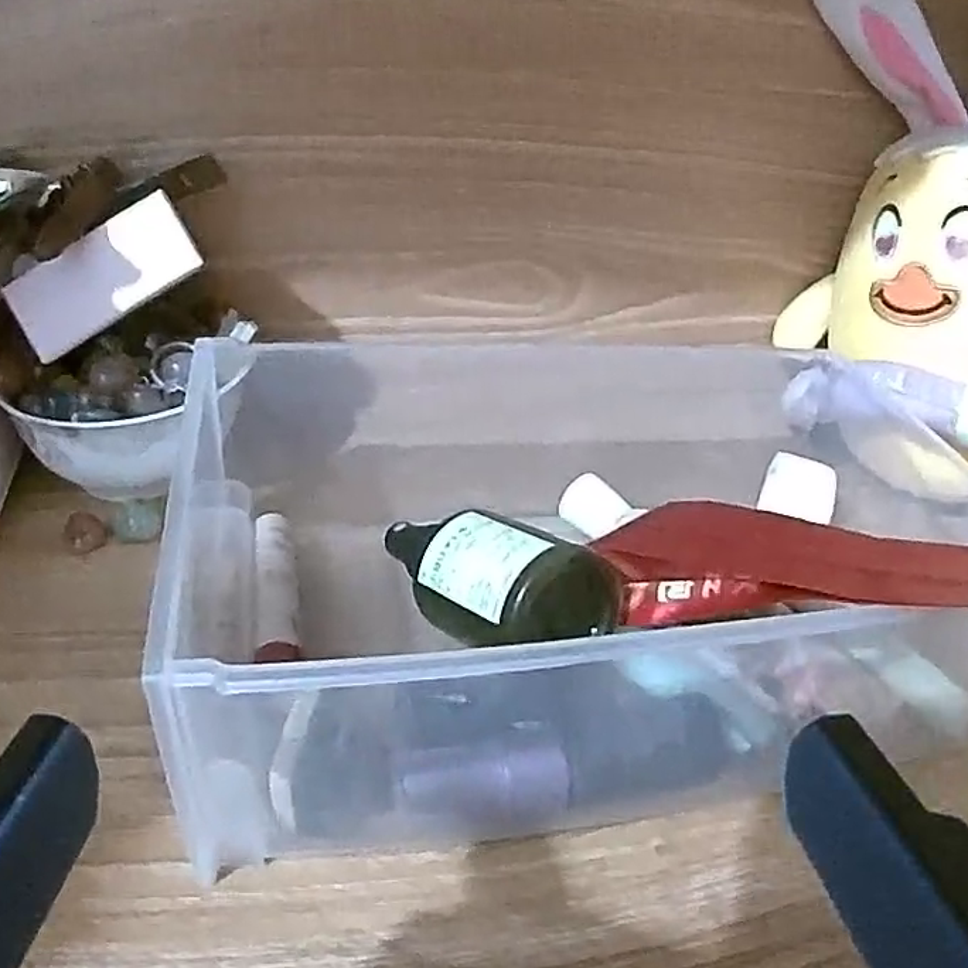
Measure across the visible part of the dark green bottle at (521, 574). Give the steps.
Physical size ~ 6.1 cm
Edges: (412, 582), (611, 568)
Size in pixels = sqrt((611 - 412)**2 + (582 - 568)**2) = 199 px
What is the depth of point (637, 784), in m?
0.215
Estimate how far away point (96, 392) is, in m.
0.299
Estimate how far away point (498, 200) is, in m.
0.391
